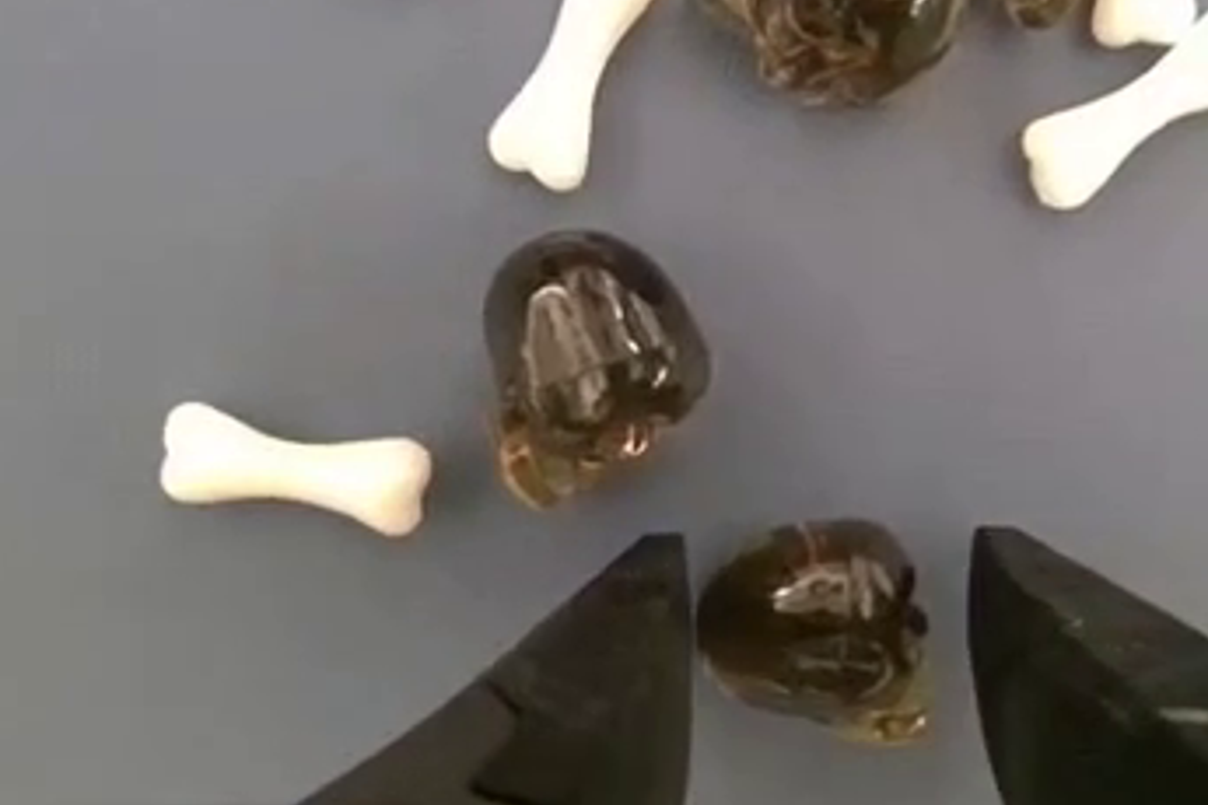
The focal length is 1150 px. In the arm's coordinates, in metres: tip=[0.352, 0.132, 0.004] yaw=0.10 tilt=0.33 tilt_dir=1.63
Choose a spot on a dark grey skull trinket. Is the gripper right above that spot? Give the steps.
Dark grey skull trinket: pixel (814, 631)
Spot straight below the gripper: (823, 608)
Gap right in the picture ≈ -0.002 m
Gap up in the picture ≈ -0.001 m
Picture right, in the arm's axes = (cos(yaw), sin(yaw)) = (cos(0.10), sin(0.10)) = (0.995, 0.100)
Picture up, in the arm's axes = (-sin(yaw), cos(yaw)) = (-0.100, 0.995)
Move = gap right × picture right + gap up × picture up = -0.002 × (0.995, 0.100) + (-0.001) × (-0.100, 0.995) = (-0.002, -0.001) m
Goal = tip + move = (0.352, 0.132) + (-0.002, -0.001) = (0.350, 0.131) m
Distance to move = √((-0.002)² + (-0.001)²) = 0.002 m
Lined up (within 0.02 m)? 0.002 < 0.02, so yes
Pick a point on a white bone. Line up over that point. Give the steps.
White bone: pixel (295, 470)
Spot straight below the gripper: (823, 608)
Gap right in the picture ≈ -0.050 m
Gap up in the picture ≈ 0.013 m
Picture right, in the arm's axes = (cos(yaw), sin(yaw)) = (cos(0.10), sin(0.10)) = (0.995, 0.100)
Picture up, in the arm's axes = (-sin(yaw), cos(yaw)) = (-0.100, 0.995)
Move = gap right × picture right + gap up × picture up = -0.050 × (0.995, 0.100) + 0.013 × (-0.100, 0.995) = (-0.051, 0.008) m
Goal = tip + move = (0.352, 0.132) + (-0.051, 0.008) = (0.301, 0.140) m
Distance to move = √((-0.051)² + 0.008²) = 0.052 m
Lined up to begin with (within 0.02 m)? 0.052 ≥ 0.02, so no
